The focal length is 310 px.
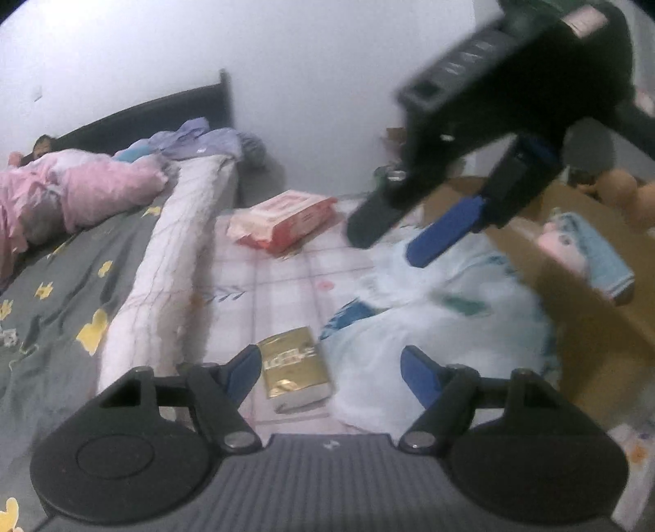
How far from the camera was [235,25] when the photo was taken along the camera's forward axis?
1.300 metres

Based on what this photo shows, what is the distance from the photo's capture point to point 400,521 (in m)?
0.037

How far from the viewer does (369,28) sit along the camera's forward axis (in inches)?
56.64

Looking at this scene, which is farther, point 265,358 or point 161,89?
point 161,89

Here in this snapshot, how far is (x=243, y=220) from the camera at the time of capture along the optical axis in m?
0.511

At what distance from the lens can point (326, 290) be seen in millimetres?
405

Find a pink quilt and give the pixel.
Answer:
(78, 192)

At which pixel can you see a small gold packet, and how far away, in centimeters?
(293,368), 26.0 centimeters

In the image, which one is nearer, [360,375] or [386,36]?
[360,375]

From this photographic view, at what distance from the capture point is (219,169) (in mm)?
1024

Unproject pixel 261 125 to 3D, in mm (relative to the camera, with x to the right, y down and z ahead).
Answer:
(-439, -956, 1701)

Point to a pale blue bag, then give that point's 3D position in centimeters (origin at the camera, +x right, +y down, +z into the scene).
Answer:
[442, 327], at (7.3, 3.3, 18.9)

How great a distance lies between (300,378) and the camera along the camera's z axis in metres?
0.252

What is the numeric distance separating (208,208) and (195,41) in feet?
5.160

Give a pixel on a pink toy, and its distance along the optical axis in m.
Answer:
(553, 246), 0.330 m

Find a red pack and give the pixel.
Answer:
(287, 217)

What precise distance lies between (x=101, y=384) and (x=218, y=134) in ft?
5.095

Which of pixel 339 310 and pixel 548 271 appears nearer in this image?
pixel 548 271

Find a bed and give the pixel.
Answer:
(53, 262)

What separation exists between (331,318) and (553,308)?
24.2cm

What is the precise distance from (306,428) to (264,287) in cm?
22.5

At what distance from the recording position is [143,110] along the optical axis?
4.596 ft

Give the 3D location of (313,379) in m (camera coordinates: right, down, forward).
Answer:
(-0.016, 0.086, 0.250)
